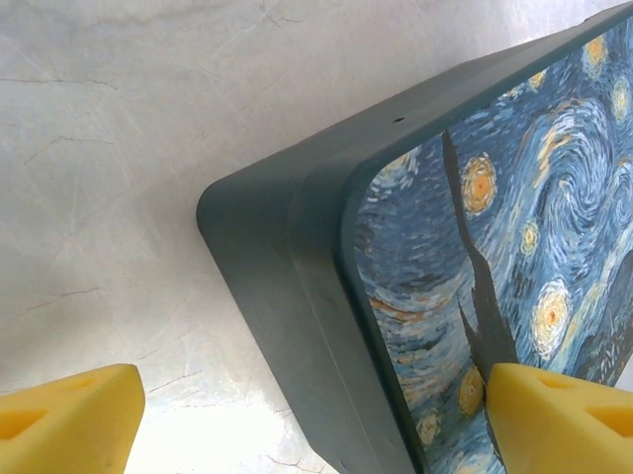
The spot at <232, 330> appears at a camera distance of 13 cm.
The spot at <456, 175> appears at a camera distance of 8 cm.
The spot at <329, 242> appears at a camera distance of 6 cm.
The spot at <255, 118> appears at a camera distance of 13 cm.
